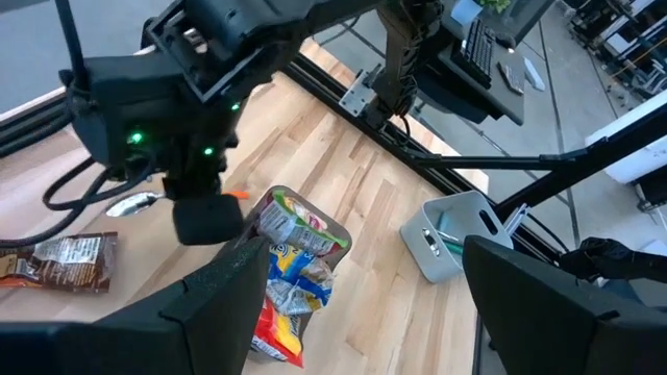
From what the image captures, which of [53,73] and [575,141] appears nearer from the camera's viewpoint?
[53,73]

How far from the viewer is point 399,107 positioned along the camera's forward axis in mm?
699

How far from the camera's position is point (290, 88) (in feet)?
2.341

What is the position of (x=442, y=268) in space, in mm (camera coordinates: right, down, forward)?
(182, 133, 579)

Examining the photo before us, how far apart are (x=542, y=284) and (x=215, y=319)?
0.070 metres

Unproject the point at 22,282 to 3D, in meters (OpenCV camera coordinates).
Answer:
(-0.317, 0.093, 0.337)

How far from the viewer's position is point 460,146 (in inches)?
101.60

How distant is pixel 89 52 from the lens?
1.499 m

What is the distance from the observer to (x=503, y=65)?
126.9 cm

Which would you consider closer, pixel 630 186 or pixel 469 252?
pixel 469 252

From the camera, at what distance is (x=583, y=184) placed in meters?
3.504

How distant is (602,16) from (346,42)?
548.3cm

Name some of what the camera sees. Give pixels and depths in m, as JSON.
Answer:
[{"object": "food packet", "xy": [63, 261], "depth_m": 0.351}]

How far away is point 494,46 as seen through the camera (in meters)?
1.325

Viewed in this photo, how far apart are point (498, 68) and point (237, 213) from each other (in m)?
1.229

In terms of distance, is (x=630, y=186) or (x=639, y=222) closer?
(x=639, y=222)

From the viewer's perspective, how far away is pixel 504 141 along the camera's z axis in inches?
119.53

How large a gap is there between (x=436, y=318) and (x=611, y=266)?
0.458 metres
